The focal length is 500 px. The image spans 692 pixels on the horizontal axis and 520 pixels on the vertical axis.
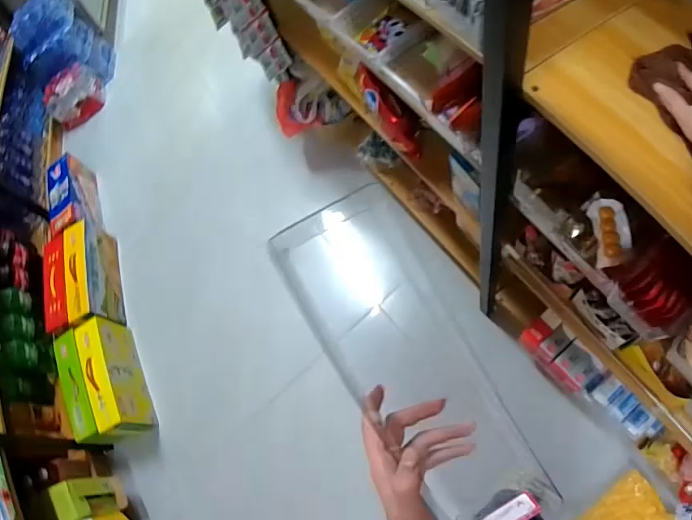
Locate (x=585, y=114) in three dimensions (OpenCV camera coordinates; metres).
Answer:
(0.226, -0.146, 0.430)

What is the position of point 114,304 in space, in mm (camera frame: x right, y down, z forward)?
(-782, 137, 1528)

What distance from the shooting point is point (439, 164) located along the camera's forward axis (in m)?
0.978

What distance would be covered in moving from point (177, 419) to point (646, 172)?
4.317 feet

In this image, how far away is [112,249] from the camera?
163.7 centimetres

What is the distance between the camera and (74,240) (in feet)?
4.828

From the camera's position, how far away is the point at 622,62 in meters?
0.441

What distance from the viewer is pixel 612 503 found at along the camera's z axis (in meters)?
1.014

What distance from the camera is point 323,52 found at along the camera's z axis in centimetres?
108.1

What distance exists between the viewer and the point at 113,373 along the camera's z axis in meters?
1.324

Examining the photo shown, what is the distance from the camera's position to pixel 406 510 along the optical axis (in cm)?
33.6

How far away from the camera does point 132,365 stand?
1.417 metres

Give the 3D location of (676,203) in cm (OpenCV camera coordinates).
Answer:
(29.8, -5.5, 38.0)

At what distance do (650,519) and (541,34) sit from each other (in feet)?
3.894
